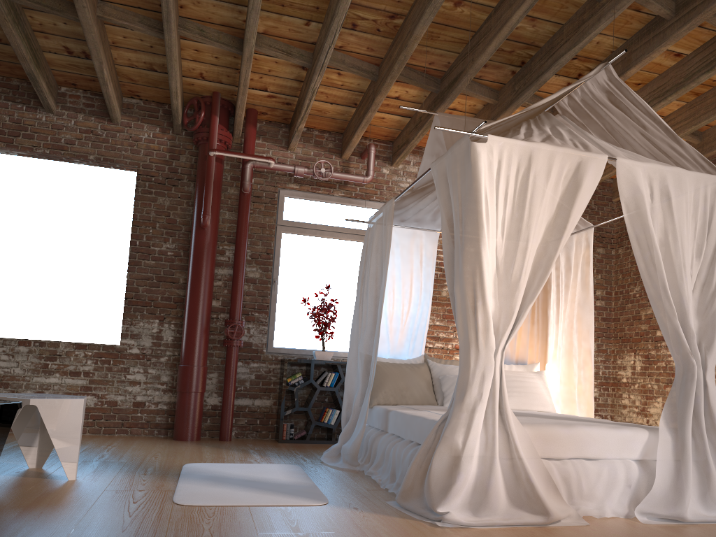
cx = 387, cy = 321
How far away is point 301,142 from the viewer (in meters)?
6.72

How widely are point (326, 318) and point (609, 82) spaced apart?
3662mm

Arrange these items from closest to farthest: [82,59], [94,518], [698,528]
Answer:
[94,518] < [698,528] < [82,59]

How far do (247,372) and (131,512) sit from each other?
134 inches

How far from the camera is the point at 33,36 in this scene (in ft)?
16.9

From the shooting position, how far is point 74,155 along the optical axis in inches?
238

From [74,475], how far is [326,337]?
3055mm

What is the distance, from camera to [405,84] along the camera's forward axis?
226 inches

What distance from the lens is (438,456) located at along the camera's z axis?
10.7ft

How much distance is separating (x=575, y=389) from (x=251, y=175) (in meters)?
3.73

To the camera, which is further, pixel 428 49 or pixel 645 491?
pixel 428 49

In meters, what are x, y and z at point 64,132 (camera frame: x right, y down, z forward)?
(-3.18, -1.85, 6.04)

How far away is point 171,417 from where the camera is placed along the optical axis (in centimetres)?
615

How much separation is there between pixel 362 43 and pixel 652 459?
3.89 meters

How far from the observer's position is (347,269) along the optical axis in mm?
6866

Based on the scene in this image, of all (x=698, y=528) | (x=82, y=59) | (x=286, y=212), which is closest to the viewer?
(x=698, y=528)

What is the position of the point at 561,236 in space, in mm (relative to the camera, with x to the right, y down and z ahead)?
(975, -481, 3482)

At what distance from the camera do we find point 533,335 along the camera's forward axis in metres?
5.97

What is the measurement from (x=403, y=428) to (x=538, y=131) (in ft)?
7.07

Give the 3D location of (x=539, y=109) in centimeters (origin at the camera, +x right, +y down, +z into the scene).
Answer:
(95, -135, 393)

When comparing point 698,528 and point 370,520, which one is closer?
point 370,520

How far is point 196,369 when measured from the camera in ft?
19.5

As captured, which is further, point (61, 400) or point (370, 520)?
point (61, 400)
